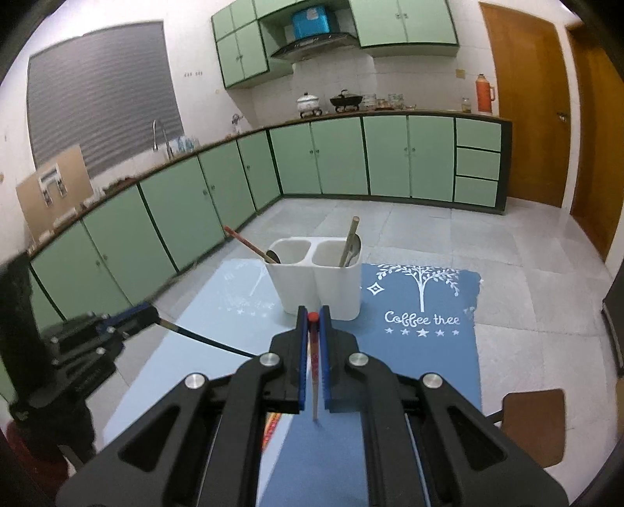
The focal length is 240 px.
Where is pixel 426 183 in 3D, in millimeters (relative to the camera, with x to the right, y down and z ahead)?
(912, -573, 1704)

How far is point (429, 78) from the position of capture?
153.9cm

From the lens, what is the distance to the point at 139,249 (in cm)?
122.1

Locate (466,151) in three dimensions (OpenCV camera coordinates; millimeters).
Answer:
(1141, -766, 1388)

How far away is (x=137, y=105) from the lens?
1.31 meters

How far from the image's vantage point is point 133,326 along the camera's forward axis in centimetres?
14.8

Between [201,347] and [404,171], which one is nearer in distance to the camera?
[201,347]

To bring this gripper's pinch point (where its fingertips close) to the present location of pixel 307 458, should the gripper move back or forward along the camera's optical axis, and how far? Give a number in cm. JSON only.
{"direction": "forward", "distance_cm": 8.8}

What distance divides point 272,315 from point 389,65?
2372 mm

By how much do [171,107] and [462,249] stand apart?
8.625 ft

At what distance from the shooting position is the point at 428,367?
0.961 ft

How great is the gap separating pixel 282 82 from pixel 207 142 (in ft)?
3.61

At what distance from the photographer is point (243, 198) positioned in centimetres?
196.1

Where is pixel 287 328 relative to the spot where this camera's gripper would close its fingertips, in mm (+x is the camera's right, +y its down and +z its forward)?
(-47, 93, 278)

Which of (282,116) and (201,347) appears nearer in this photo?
(201,347)

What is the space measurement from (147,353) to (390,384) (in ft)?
4.65

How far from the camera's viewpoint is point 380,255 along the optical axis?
1.38 metres

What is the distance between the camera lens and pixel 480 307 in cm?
91.1

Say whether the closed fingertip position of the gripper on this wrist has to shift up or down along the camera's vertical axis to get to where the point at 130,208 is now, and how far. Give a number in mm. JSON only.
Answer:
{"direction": "up", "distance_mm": 321}

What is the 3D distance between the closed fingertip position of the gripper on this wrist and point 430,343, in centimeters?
28.7

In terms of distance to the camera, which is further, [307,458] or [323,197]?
[323,197]

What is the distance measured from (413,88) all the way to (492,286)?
1.84 meters

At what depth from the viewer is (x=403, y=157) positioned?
1674 millimetres

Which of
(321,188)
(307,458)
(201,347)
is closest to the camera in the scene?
(307,458)

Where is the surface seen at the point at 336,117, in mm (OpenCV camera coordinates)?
(194, -1126, 1723)

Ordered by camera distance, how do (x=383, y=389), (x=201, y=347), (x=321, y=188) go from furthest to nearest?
1. (x=321, y=188)
2. (x=201, y=347)
3. (x=383, y=389)

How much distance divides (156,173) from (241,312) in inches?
51.88
